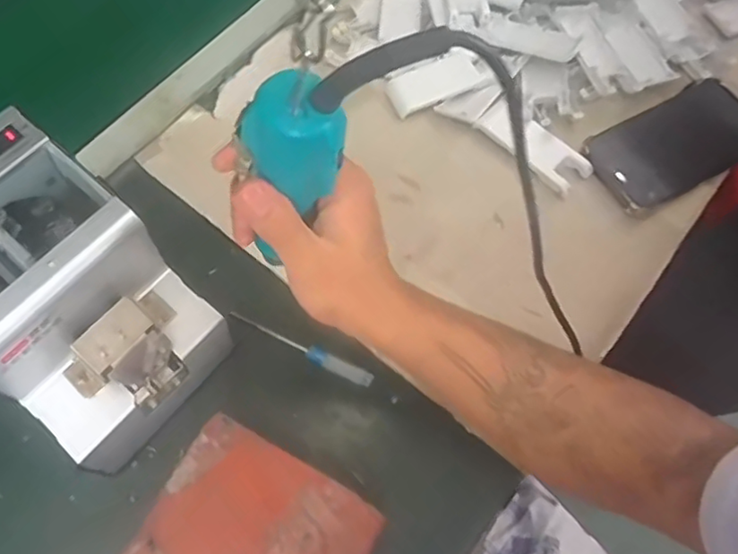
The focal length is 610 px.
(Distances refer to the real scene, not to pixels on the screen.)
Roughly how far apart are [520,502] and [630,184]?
0.992ft

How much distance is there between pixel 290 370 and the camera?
45.3 centimetres

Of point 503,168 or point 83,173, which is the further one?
point 503,168

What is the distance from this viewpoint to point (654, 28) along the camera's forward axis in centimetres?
60.4

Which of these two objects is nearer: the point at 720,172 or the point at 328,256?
the point at 328,256

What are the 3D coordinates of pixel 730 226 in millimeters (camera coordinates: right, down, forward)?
(447, -65, 805)

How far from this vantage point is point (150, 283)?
1.277 feet

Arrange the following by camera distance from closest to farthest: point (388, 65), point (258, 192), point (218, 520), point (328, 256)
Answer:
point (388, 65), point (258, 192), point (328, 256), point (218, 520)

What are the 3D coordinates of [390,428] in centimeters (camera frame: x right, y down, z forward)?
(1.4, 11.0, 45.1)

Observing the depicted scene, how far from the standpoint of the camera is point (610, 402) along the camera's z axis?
0.40 m

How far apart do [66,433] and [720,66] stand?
0.63 metres

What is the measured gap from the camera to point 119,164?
0.53 metres

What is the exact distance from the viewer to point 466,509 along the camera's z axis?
1.428 feet

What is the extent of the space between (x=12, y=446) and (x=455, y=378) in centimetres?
31.3

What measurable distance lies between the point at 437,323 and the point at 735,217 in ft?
1.96

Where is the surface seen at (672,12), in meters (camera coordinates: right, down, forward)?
(0.291, -0.257, 0.612)

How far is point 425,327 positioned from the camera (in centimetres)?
37.3

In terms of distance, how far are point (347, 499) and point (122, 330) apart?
17.7 cm

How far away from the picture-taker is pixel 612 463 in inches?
15.62

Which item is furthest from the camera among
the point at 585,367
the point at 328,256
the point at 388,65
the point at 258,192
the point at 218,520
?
the point at 585,367

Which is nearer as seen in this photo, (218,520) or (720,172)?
(218,520)

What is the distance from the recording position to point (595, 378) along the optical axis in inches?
16.10

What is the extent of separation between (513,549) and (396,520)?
18.8 centimetres
